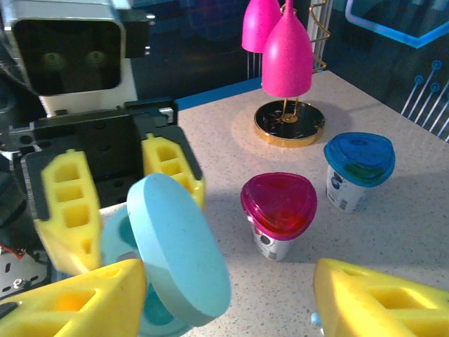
* **the blue-lidded cup at pixel (358,165) width across:** 0.094m
* **the blue-lidded cup at pixel (358,165) depth:** 0.385m
* **estimated width of the pink-lidded cup at pixel (278,207):** 0.088m
* **distance camera to the pink-lidded cup at pixel (278,207):** 0.335m
